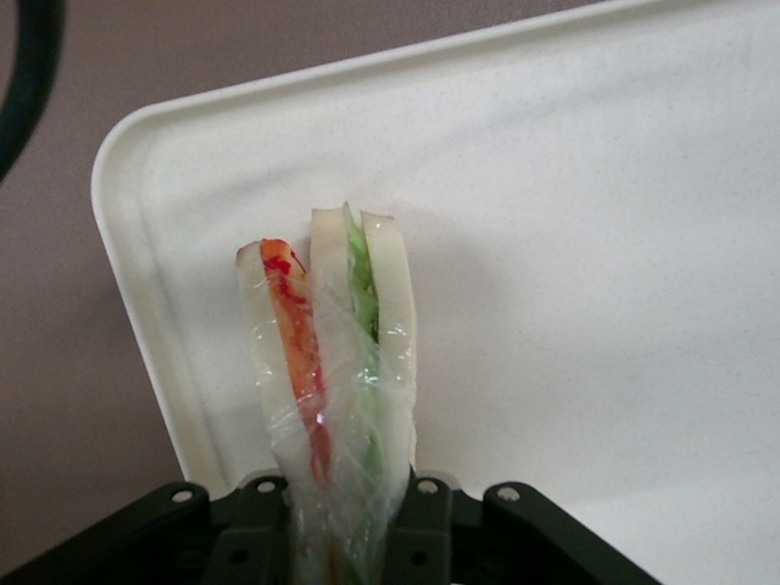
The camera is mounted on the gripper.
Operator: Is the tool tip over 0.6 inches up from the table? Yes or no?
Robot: yes
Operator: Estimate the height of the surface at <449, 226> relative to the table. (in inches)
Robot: 0.0
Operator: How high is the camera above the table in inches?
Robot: 7.1
